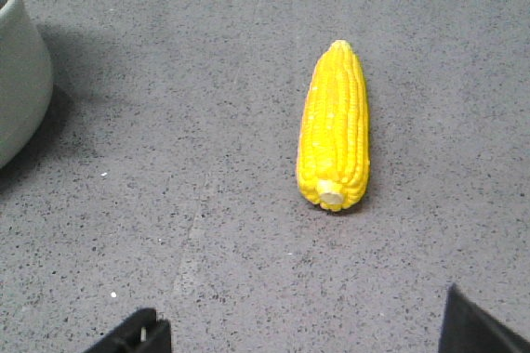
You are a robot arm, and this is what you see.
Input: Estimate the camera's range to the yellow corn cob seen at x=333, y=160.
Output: 303 mm
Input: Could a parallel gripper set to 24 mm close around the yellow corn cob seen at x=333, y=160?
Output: No
